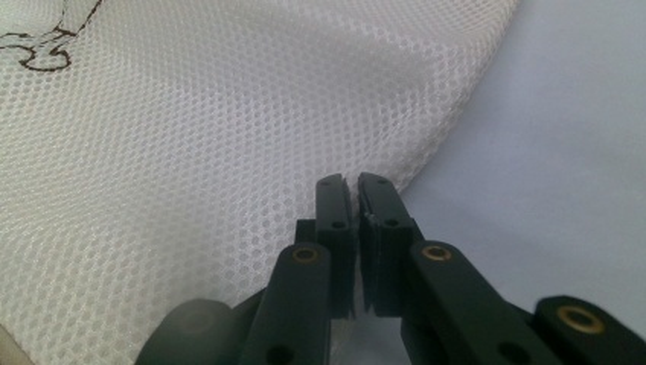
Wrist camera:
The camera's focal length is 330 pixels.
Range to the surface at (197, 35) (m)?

0.155m

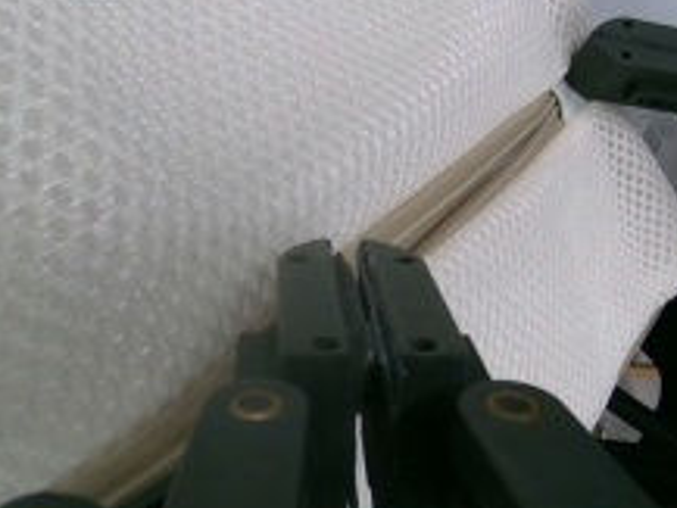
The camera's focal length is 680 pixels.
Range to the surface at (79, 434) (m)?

0.089m

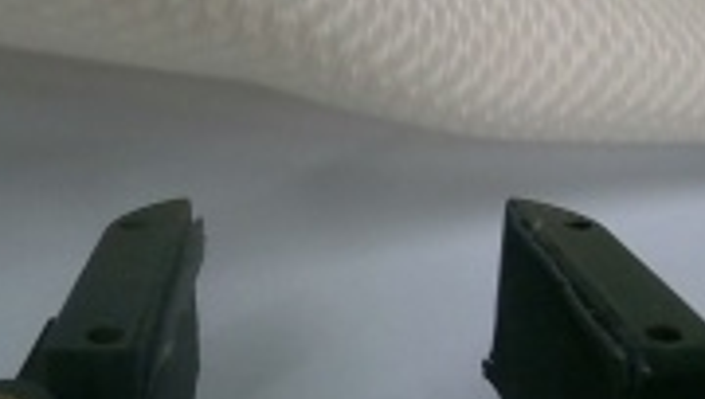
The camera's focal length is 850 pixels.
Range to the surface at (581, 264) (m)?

0.089m

